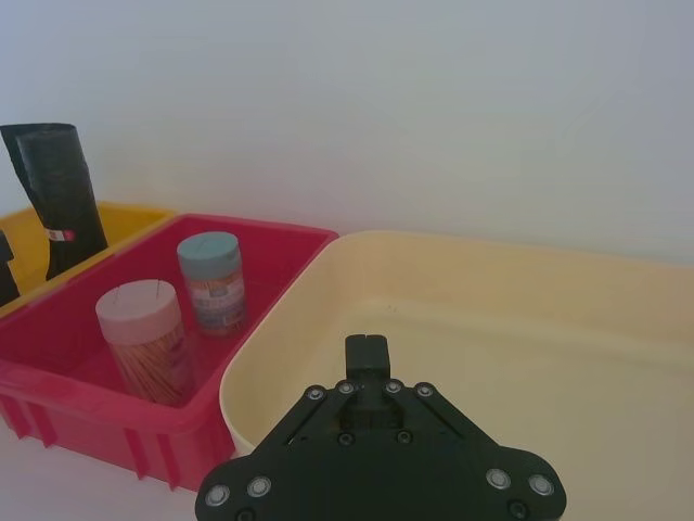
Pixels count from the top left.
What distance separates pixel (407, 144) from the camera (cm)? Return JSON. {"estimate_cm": 39.1}
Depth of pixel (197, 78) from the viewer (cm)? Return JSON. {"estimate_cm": 42.6}
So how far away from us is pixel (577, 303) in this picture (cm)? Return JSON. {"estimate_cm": 36.5}
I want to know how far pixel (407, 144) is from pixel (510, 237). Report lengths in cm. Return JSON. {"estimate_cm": 12.9}
